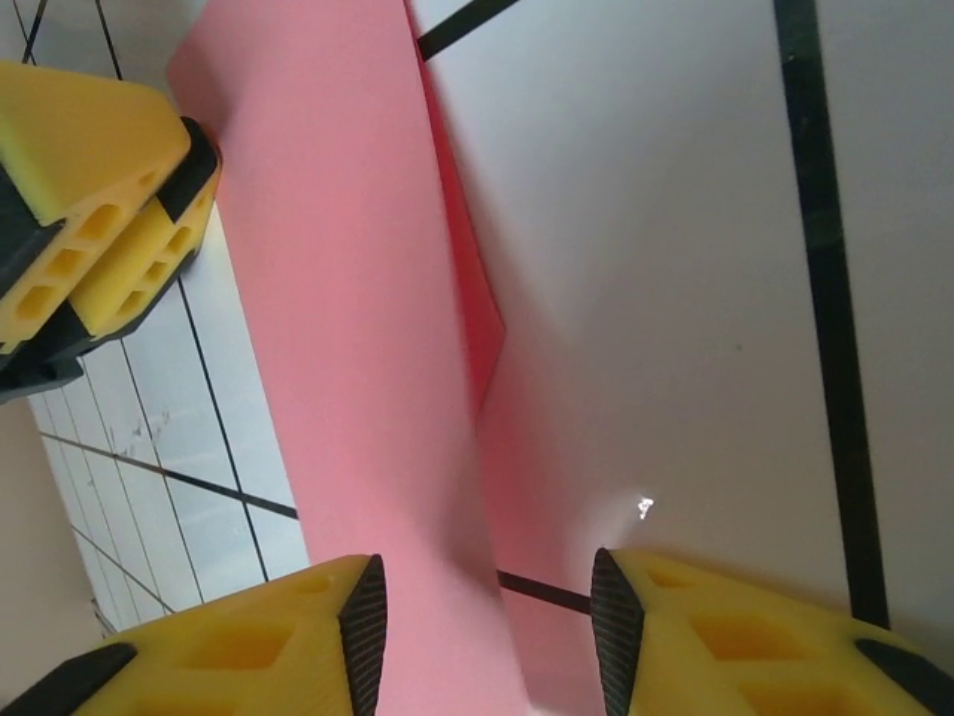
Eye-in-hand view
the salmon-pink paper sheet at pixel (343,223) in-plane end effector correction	0.03 meters to the left; 0.04 meters up
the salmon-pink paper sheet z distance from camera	0.13 meters
